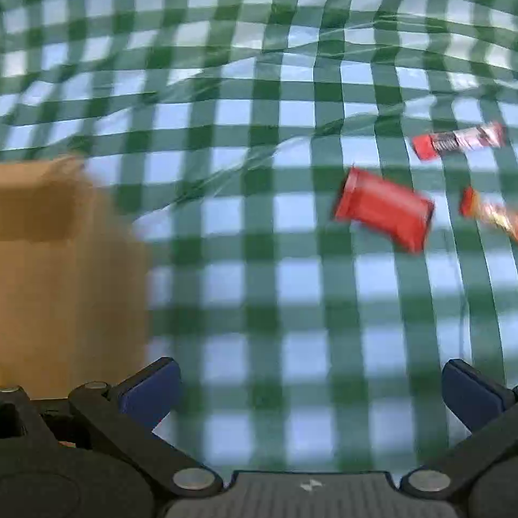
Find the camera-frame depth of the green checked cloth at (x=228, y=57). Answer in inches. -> I'd estimate 14 in.
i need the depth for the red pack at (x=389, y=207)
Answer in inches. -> I'd say 13 in.
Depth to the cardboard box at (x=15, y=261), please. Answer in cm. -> I'd say 26 cm.
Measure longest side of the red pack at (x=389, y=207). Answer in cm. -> Best guess, 8 cm.
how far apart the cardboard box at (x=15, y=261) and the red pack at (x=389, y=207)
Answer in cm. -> I'd say 31 cm.
